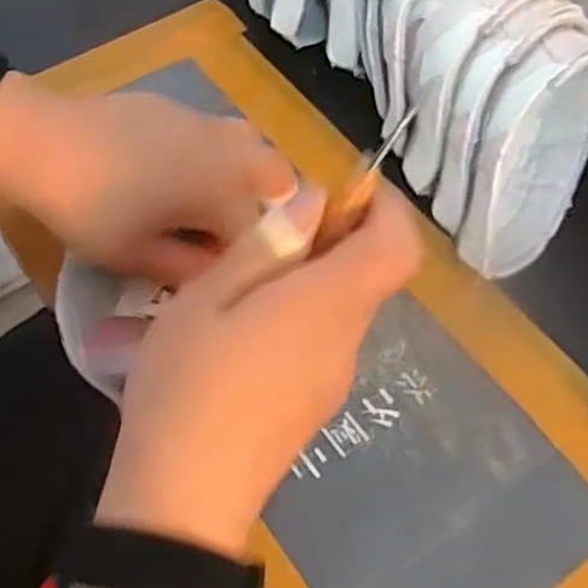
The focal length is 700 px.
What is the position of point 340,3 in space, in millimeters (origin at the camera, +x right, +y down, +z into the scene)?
(25, -175, 428)

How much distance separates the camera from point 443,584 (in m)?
0.326

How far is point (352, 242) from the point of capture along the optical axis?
25.3 cm

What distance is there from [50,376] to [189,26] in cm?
27.8

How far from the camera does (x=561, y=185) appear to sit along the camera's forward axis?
1.435ft

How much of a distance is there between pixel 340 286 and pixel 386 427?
0.427 ft

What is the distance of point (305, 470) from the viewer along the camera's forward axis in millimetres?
338

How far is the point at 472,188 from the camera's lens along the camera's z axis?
1.255 feet

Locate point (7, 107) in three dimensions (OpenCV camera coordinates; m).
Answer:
(-0.119, -0.078, 0.275)

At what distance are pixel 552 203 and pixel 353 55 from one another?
14.5 cm

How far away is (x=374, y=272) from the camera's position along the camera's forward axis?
0.252 metres

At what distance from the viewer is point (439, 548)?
1.093 feet

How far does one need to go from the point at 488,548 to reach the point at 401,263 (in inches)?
6.02

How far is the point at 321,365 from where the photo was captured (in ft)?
0.802

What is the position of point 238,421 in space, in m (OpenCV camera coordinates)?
(-0.020, 0.042, 0.237)

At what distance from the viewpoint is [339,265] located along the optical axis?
250mm
